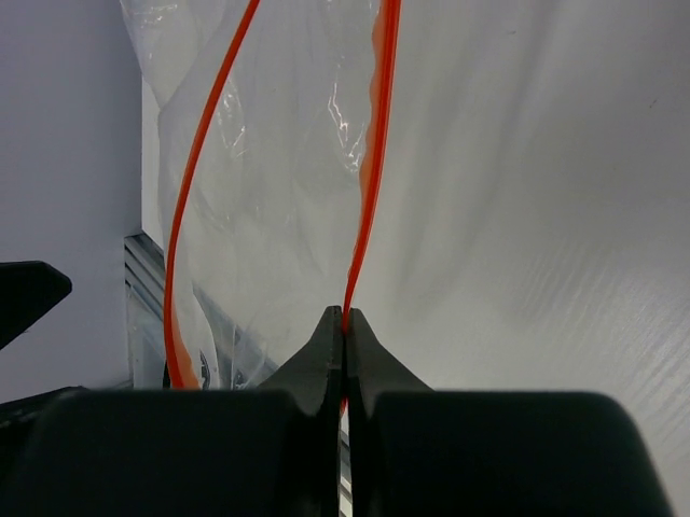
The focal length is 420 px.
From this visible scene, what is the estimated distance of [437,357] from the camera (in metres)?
0.26

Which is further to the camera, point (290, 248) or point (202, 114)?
point (202, 114)

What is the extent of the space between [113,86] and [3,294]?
0.43m

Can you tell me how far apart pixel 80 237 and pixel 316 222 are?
1.279 ft

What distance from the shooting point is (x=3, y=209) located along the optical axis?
1.497ft

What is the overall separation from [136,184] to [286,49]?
13.71 inches

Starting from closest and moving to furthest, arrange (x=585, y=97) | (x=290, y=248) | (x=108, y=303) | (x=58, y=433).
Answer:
1. (x=58, y=433)
2. (x=585, y=97)
3. (x=290, y=248)
4. (x=108, y=303)

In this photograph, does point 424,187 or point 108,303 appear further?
point 108,303

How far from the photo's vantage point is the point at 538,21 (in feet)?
0.60

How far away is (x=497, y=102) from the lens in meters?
0.20

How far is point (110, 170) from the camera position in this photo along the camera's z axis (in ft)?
1.69

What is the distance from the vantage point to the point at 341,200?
0.29 m

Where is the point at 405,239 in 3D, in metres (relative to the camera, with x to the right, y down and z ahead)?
(0.034, -0.014, 0.258)

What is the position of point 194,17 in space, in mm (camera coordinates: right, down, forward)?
(-132, -209, 356)

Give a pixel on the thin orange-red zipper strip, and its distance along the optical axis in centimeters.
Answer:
(373, 161), 26.0 centimeters

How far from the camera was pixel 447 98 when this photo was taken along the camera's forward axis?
219 mm

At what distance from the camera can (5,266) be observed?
126mm

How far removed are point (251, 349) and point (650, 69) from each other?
366 mm
